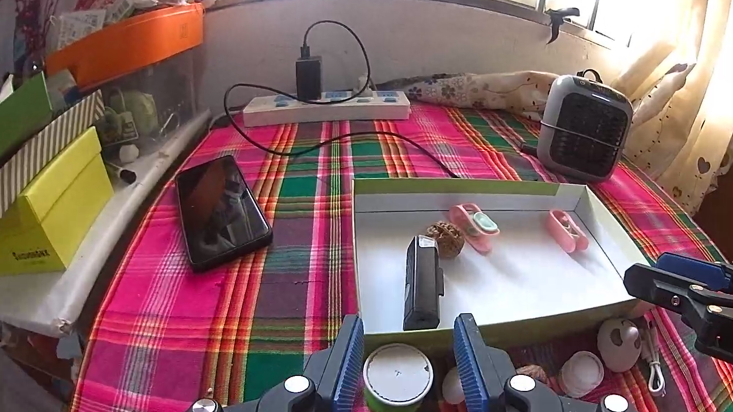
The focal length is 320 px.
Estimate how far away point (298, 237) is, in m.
0.25
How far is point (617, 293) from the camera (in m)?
0.23
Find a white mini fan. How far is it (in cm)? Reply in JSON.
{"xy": [619, 344], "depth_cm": 17.7}
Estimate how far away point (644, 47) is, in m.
0.42
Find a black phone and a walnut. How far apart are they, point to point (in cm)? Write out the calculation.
Black phone: at (222, 212), depth ≈ 24.7 cm
Walnut: at (445, 239), depth ≈ 23.2 cm
Gap in the image plane ≈ 19.3 cm
Depth gap = 24.7 - 23.2 = 1.5 cm
Total distance = sqrt(gap in the image plane^2 + depth gap^2) = sqrt(19.3^2 + 1.5^2) = 19.4 cm
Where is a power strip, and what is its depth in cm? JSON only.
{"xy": [328, 109], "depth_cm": 42.5}
